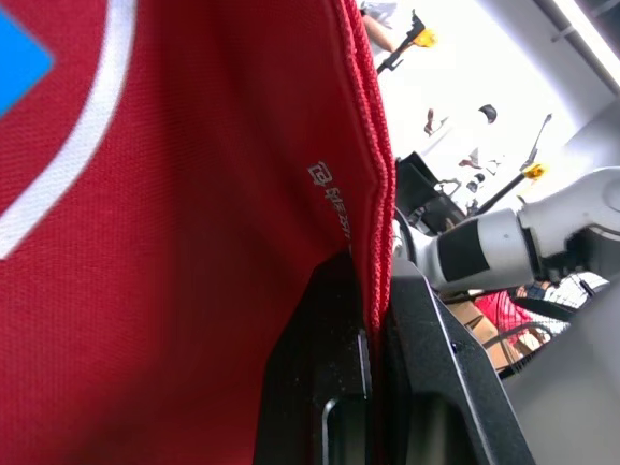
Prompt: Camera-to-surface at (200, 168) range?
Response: 3.7 inches.

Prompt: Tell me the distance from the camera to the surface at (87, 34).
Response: 3.3 inches.

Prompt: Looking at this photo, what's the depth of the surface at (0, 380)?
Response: 3.3 inches.

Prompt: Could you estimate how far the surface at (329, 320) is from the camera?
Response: 2.6 inches.

